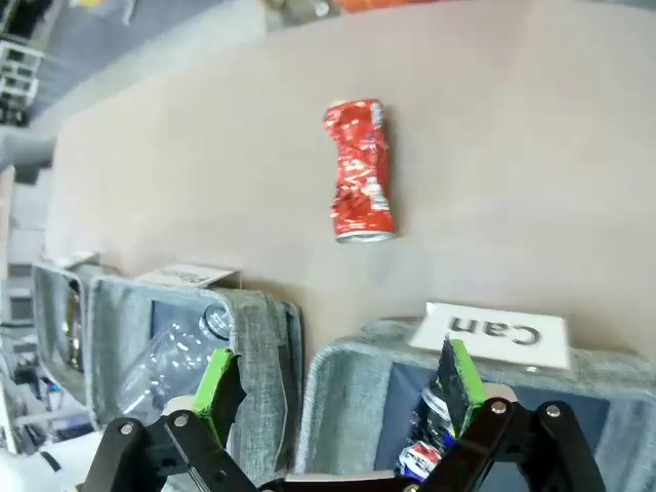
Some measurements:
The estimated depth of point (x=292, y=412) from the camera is 34 cm.
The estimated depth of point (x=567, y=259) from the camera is 25 cm.
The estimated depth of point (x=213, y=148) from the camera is 44 cm.
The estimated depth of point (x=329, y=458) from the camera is 31 cm.
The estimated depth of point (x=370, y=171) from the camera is 30 cm.
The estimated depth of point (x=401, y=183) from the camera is 32 cm.
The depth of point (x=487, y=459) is 8 cm.
